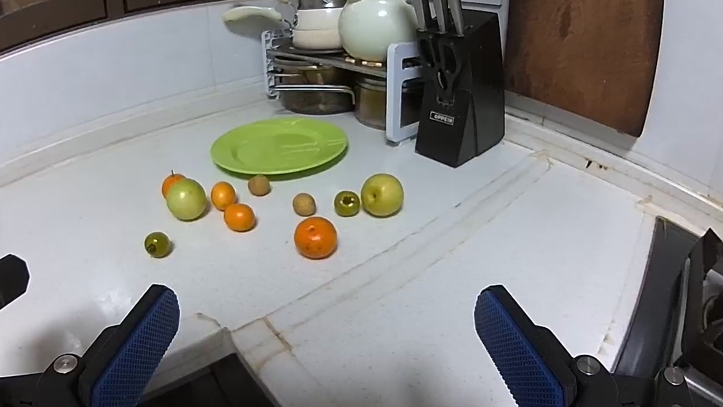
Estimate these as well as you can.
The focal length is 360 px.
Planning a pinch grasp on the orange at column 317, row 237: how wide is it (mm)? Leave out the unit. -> 43
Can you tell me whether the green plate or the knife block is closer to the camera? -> knife block
